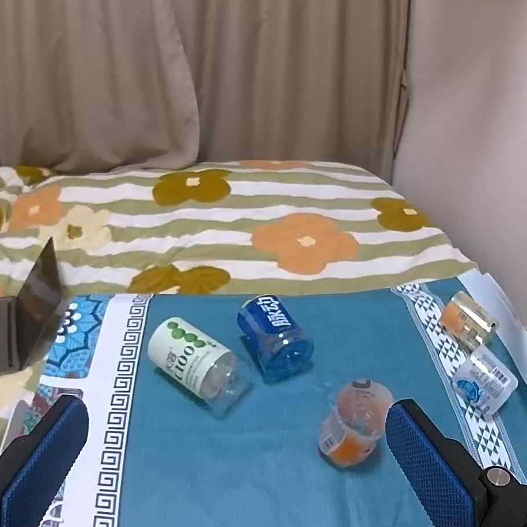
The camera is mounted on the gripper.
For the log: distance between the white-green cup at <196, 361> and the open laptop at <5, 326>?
62.2 centimeters
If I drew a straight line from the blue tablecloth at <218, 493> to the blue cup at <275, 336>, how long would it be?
17.4 centimeters
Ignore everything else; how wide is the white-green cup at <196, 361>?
6.2 centimeters
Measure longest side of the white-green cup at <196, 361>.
12.1 centimeters
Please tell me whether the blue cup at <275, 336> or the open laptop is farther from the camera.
The open laptop
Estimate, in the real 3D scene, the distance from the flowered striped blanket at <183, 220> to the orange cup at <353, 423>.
83.4 centimeters
